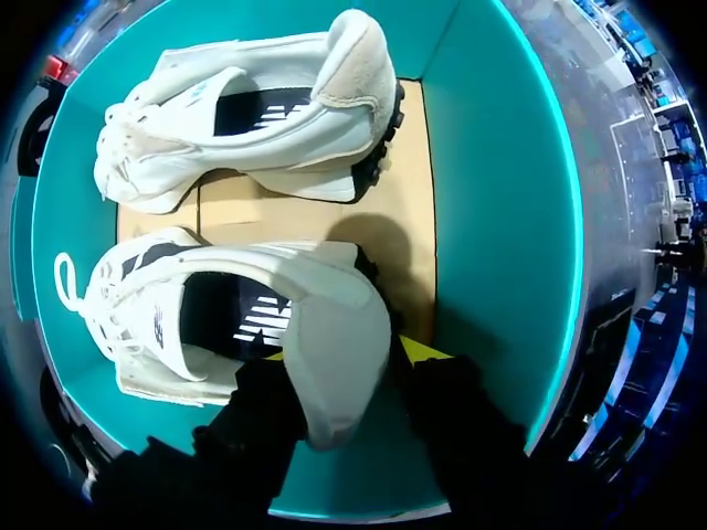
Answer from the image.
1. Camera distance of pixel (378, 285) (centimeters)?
Approximately 19 cm
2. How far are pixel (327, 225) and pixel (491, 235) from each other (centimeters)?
Approximately 12 cm
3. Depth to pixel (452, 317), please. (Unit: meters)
Approximately 0.16 m
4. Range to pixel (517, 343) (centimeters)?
Approximately 8 cm
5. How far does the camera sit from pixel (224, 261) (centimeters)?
Approximately 9 cm
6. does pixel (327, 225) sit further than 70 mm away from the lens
Yep
